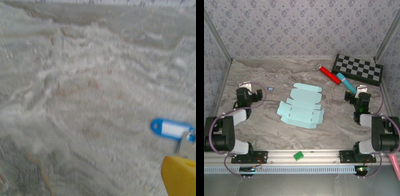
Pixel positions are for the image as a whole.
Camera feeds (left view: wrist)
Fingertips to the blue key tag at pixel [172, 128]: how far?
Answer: approx. 5.8 in
